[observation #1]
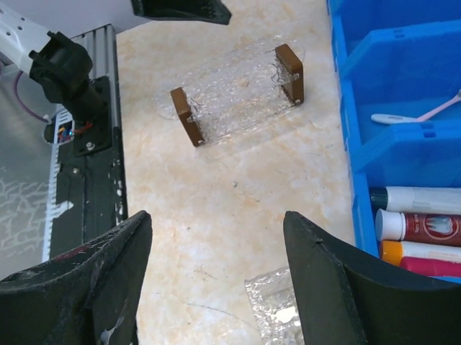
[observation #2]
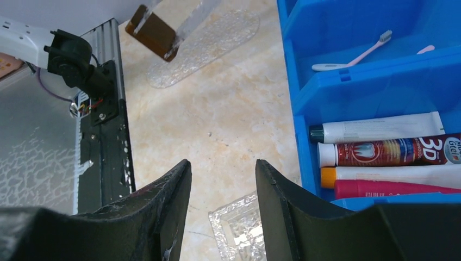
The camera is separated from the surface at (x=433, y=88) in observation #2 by 27.7cm.
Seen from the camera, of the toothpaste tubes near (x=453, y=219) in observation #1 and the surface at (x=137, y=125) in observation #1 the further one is the surface at (x=137, y=125) in observation #1.
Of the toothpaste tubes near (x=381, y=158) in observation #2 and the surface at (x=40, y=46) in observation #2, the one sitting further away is the surface at (x=40, y=46) in observation #2.
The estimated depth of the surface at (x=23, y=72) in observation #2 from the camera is 76.3cm.
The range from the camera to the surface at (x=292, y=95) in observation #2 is 34.7cm.
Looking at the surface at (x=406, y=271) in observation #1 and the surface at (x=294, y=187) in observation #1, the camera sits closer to the surface at (x=406, y=271) in observation #1.
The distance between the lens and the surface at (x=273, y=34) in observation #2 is 49.5cm.
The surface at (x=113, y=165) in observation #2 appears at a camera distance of 46.8cm.
